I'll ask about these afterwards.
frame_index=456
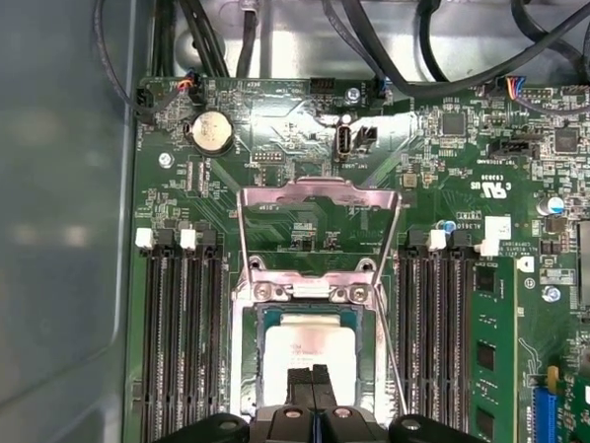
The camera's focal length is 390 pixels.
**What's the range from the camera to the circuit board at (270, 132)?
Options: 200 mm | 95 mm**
200 mm

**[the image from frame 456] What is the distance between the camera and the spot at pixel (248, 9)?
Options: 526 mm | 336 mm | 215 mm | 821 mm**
215 mm

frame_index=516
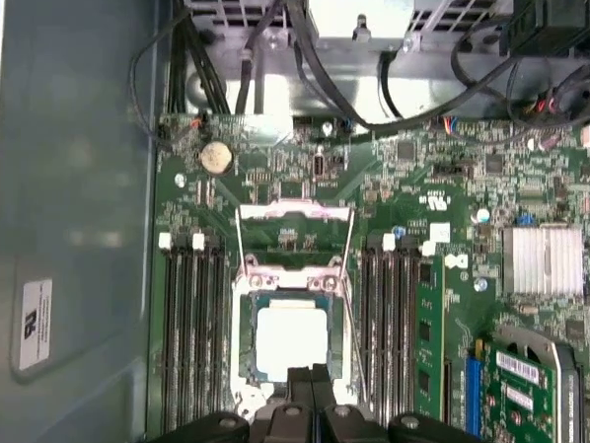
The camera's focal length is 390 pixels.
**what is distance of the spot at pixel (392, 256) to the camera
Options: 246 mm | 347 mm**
246 mm

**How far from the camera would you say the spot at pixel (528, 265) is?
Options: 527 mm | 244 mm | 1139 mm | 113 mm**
244 mm

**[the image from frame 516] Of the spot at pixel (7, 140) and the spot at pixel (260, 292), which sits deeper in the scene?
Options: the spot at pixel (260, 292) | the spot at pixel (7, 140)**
the spot at pixel (260, 292)

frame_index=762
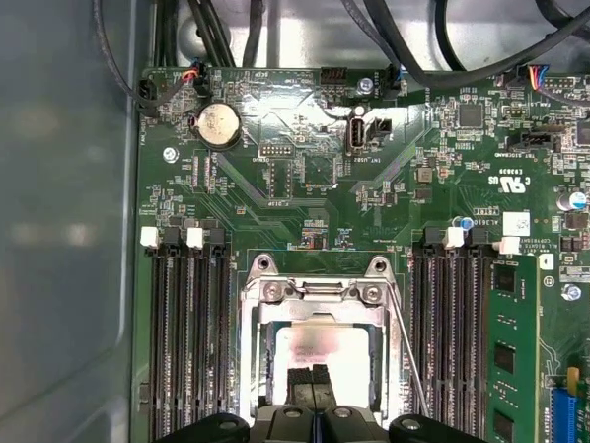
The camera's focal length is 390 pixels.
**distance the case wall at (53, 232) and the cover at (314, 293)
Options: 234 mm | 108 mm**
108 mm

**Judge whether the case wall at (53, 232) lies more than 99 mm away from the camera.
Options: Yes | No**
Yes

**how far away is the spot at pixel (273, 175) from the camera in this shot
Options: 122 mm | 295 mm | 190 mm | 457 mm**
190 mm

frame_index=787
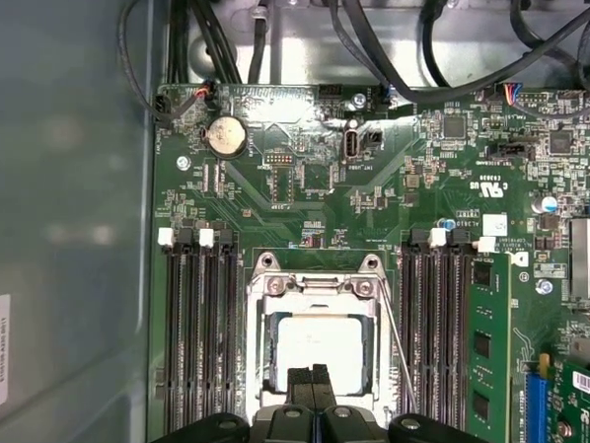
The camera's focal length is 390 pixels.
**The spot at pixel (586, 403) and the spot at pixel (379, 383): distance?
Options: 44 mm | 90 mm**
90 mm

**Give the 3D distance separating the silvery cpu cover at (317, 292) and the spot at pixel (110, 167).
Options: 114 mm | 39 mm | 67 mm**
114 mm

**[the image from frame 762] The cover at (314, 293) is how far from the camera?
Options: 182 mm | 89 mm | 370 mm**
182 mm

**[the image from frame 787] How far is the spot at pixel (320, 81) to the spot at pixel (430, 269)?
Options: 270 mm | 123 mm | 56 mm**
123 mm

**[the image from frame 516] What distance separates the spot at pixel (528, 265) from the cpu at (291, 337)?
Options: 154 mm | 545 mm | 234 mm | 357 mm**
154 mm

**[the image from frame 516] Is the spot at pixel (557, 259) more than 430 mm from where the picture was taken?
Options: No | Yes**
No

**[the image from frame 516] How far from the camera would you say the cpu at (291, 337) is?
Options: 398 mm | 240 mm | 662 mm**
240 mm

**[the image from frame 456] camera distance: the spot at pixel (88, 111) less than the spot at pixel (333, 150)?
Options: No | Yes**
Yes

